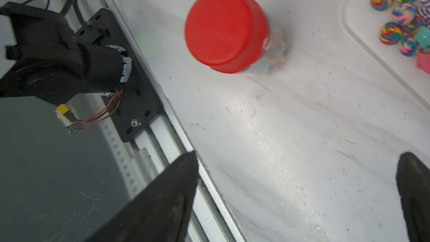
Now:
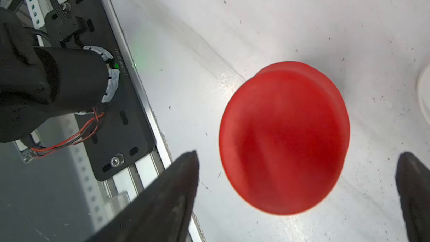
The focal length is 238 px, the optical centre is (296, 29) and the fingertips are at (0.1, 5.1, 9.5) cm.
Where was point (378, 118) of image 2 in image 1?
[318, 46]
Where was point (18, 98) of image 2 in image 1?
[63, 70]
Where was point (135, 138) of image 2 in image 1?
[147, 104]
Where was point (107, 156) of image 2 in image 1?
[128, 121]
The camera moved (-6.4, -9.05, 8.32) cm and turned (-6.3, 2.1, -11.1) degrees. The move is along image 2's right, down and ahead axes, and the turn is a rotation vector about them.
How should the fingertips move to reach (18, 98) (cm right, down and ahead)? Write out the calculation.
Match in image 1: (63, 70)
Lens distortion: small
With the camera's turn undone = (63, 70) rotated by (6.3, -2.1, 11.1) degrees = (45, -3)
Disparity in y = -3 - 98 = -101 px
Pixels from centre = -3 - 29 = -32 px
Depth = (focal length * move down - pixels from centre * move ahead) / disparity = (238 * (-9.05) - (-32) * 8.32) / (-101) = (-2153.9 - (-266.24)) / (-101) = -1887.66 / (-101) = 18.7 cm
Right of the camera ≈ -21.9 cm
Down from the camera ≈ 5.1 cm
Offset = (right, down, depth) - fingertips = (-21.9, 5.1, 18.7) - (0.1, 5.1, 9.5) = (-22.0, 0.0, 9.2) cm
If I closed now, would that point be between the fingertips? no
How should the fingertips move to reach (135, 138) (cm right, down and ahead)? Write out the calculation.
Match in image 1: (147, 104)
Lens distortion: small
With the camera's turn undone = (147, 104) rotated by (6.3, -2.1, 11.1) degrees = (129, 47)
Disparity in y = 47 - 138 = -91 px
Pixels from centre = 47 - 29 = 18 px
Depth = (focal length * move down - pixels from centre * move ahead) / disparity = (238 * (-9.05) - 18 * 8.32) / (-91) = (-2153.9 - 149.76) / (-91) = -2303.66 / (-91) = 25.3 cm
Right of the camera ≈ -17.1 cm
Down from the camera ≈ 10.8 cm
Offset = (right, down, depth) - fingertips = (-17.1, 10.8, 25.3) - (0.1, 5.1, 9.5) = (-17.2, 5.7, 15.8) cm
If I closed now, would that point be between the fingertips? no
